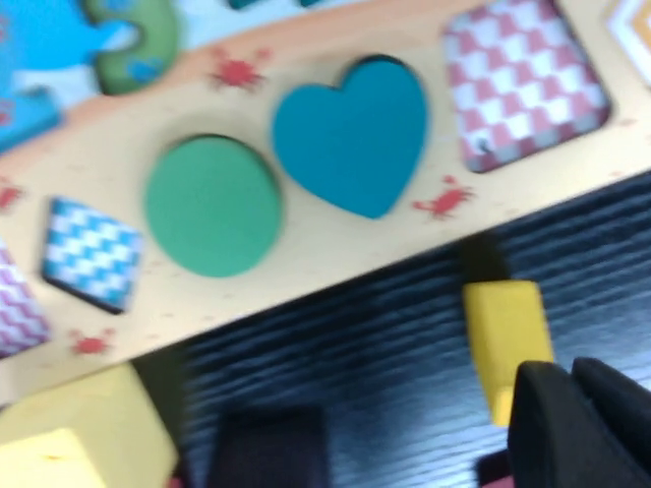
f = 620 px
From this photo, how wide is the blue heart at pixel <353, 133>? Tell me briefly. I'd say 32 millimetres.
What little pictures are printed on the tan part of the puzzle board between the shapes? Small red crabs are printed between the shapes.
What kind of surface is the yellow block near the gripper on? A dark, ridged surface
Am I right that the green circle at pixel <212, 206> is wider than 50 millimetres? No.
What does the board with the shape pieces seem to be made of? Light-colored wood
